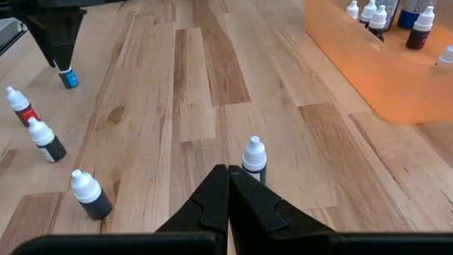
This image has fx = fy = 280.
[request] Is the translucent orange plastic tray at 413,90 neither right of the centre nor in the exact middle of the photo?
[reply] No.
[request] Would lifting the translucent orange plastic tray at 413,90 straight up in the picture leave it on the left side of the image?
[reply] No.
